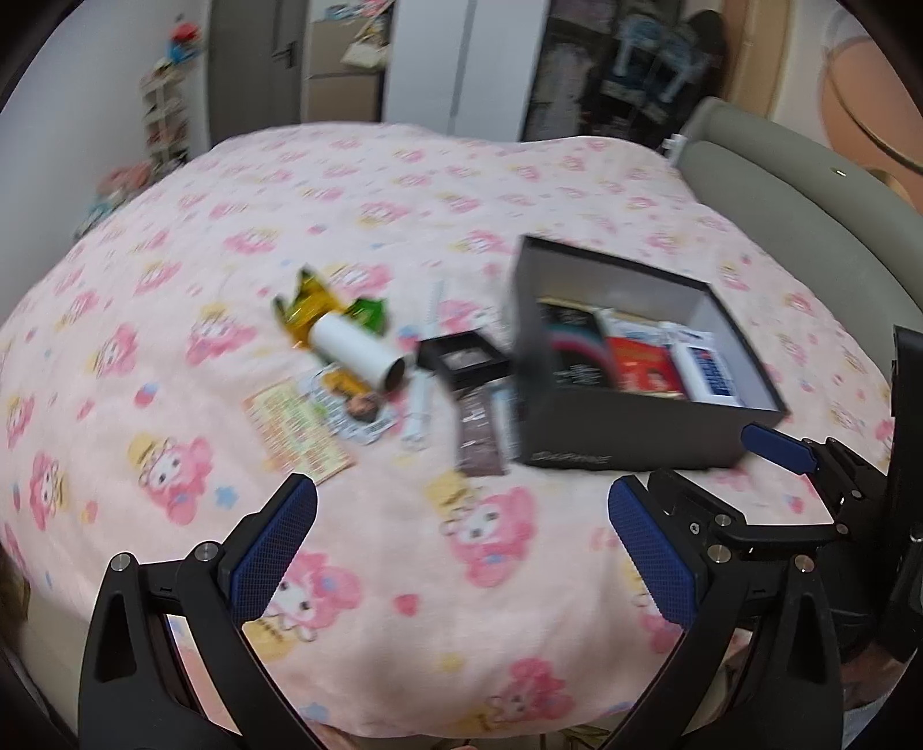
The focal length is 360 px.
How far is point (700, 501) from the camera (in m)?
0.114
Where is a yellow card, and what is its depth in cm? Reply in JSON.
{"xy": [299, 441], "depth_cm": 27.6}
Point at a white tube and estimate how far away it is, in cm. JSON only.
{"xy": [334, 337], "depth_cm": 32.8}
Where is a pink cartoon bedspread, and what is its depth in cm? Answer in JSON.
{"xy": [402, 621], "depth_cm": 20.0}
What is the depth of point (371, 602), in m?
0.204
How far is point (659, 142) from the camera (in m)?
1.551
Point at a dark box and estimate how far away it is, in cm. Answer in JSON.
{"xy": [569, 426], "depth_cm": 26.6}
